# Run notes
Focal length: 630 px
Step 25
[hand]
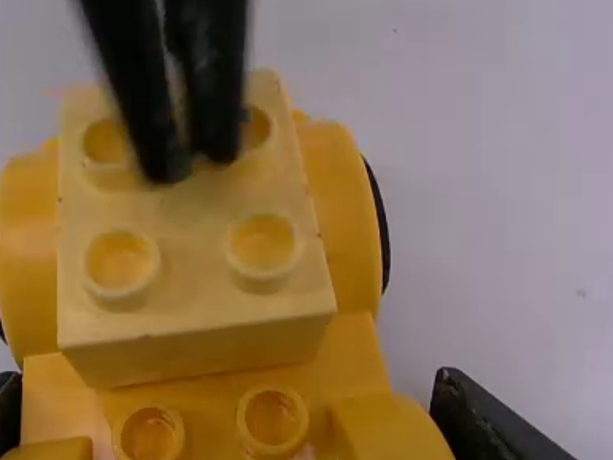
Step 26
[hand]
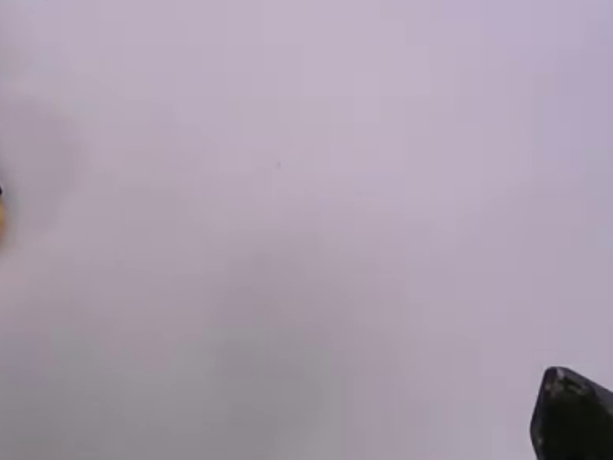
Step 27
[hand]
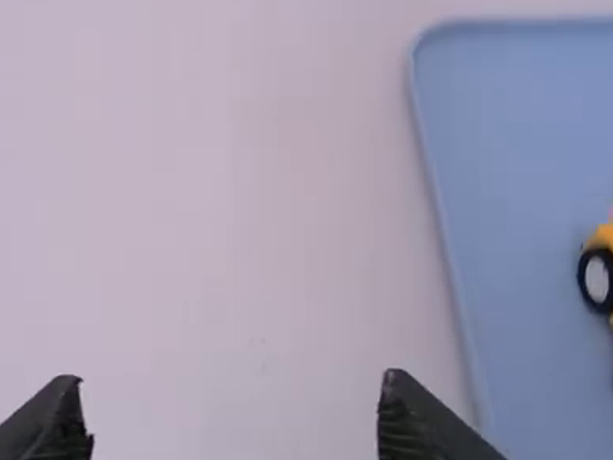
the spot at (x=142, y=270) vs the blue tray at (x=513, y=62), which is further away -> the blue tray at (x=513, y=62)
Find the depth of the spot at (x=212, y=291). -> roughly 27.2 cm
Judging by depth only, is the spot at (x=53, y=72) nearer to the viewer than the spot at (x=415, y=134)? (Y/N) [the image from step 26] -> Y
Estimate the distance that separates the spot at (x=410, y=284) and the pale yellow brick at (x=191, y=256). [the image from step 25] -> roughly 5.9 cm
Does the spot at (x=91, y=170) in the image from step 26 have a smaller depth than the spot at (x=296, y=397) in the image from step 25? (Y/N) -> N
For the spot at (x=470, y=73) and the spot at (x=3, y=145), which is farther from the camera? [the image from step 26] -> the spot at (x=470, y=73)
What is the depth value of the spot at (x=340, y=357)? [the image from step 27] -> roughly 26.5 cm
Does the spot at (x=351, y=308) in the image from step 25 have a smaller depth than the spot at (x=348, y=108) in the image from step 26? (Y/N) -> Y
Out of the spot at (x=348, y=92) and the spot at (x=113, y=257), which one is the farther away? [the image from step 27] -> the spot at (x=348, y=92)
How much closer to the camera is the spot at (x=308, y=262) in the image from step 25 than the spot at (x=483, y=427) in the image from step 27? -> 18.1 cm
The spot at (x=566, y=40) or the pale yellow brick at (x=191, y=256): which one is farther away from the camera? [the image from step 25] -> the spot at (x=566, y=40)
